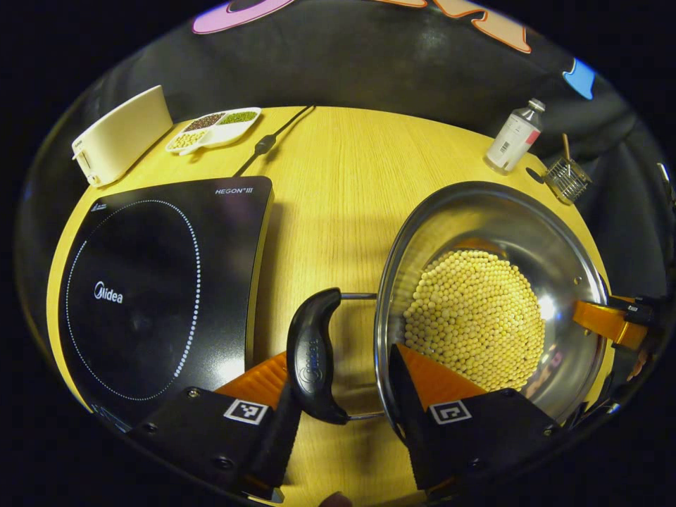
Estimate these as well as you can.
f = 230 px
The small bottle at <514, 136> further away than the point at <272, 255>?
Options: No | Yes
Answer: Yes
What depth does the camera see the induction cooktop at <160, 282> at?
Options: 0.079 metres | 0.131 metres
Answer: 0.131 metres
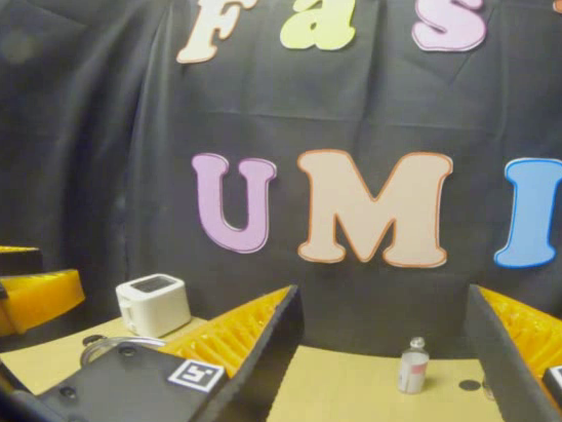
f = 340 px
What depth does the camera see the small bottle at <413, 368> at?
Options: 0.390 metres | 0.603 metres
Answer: 0.603 metres
